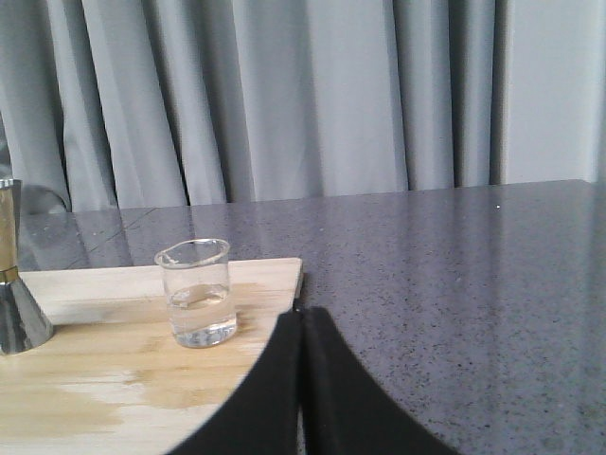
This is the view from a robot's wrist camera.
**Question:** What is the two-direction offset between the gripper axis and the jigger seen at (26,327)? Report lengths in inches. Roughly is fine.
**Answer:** The gripper should go 8 inches left and 4 inches down.

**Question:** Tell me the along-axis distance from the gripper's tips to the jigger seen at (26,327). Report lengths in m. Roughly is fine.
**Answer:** 0.18 meters from the fingertips.

